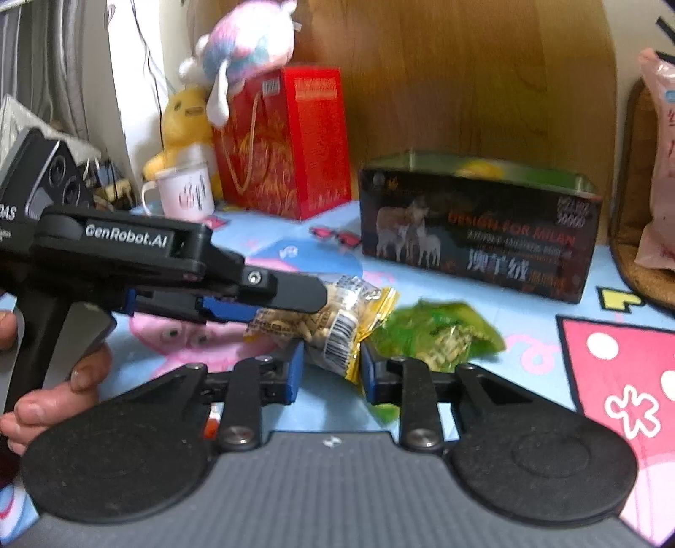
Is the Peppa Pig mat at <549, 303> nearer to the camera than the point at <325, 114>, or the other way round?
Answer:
the Peppa Pig mat at <549, 303>
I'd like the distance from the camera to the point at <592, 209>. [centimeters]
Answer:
about 15.3 cm
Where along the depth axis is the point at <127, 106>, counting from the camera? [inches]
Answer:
about 22.9 in
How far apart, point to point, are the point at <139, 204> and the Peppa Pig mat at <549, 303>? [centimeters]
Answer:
about 83.1 cm
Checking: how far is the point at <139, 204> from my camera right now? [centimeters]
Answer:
about 68.2 cm
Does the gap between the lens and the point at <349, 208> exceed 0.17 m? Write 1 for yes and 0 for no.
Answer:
1
